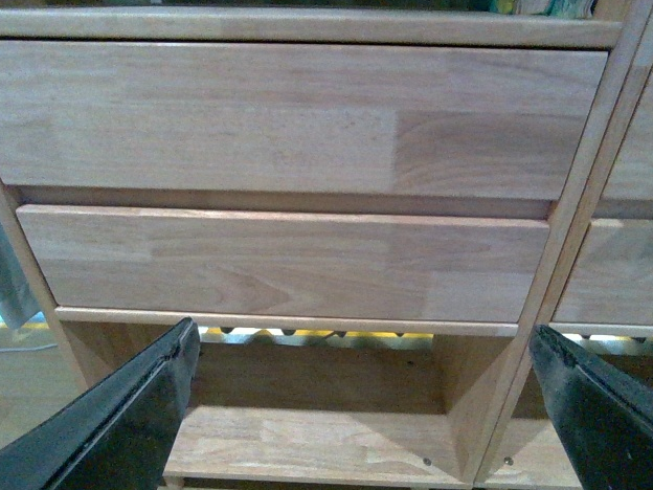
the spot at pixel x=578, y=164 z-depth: 0.385 m.
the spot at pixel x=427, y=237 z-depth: 0.433 m.
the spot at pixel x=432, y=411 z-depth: 0.811 m.
